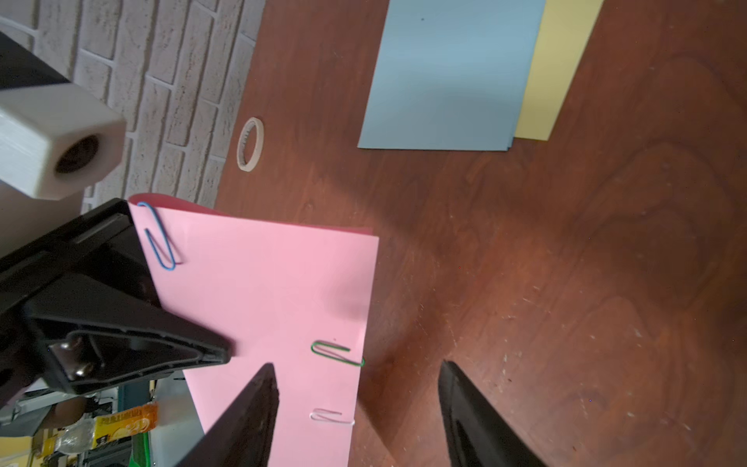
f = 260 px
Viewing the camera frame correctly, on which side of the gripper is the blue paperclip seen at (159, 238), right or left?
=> left
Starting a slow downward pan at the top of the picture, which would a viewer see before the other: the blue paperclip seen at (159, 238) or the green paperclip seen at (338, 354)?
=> the blue paperclip
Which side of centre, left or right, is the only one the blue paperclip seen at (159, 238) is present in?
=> left
